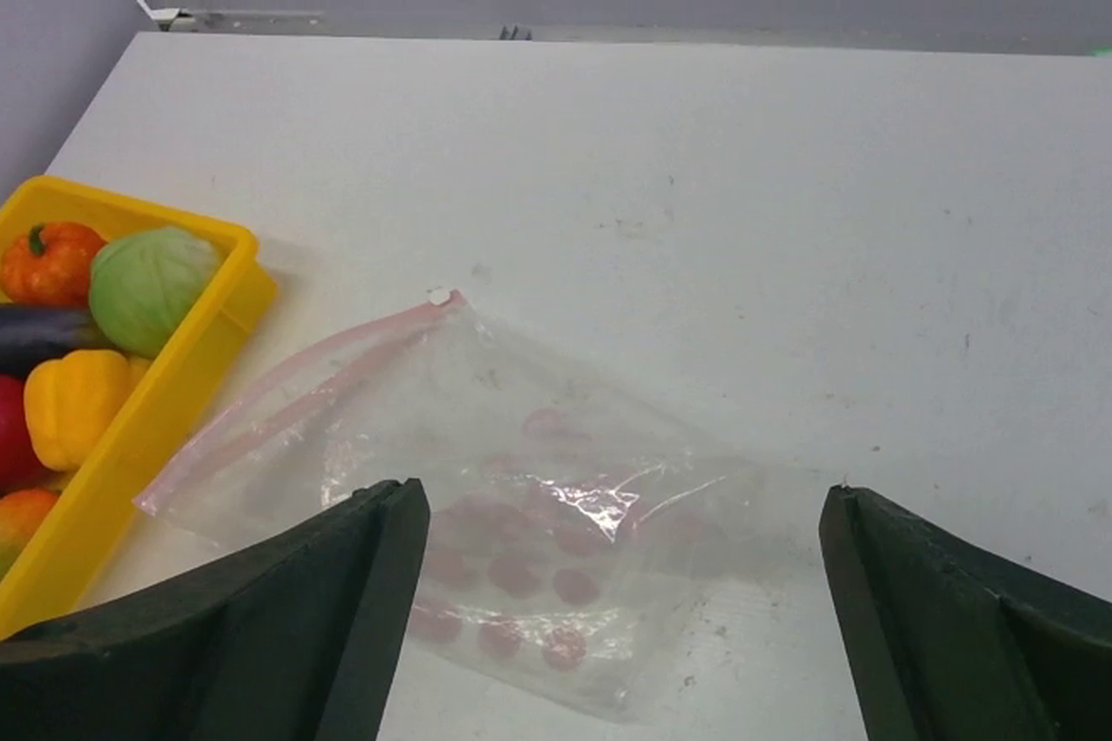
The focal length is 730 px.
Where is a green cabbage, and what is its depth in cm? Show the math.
Location: (150, 270)
Edge pixels: (106, 335), (180, 228)
Apparent span = sqrt((180 - 106)^2 + (335 - 228)^2) = 130 px
True span ≈ 9.2 cm
Depth = focal length * true span / apparent span = 730 * 9.2 / 130 = 51.7 cm
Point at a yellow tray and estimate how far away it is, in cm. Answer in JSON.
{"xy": [71, 546], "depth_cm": 47.6}
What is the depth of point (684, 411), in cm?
49.7
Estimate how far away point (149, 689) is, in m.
0.065
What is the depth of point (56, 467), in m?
0.500
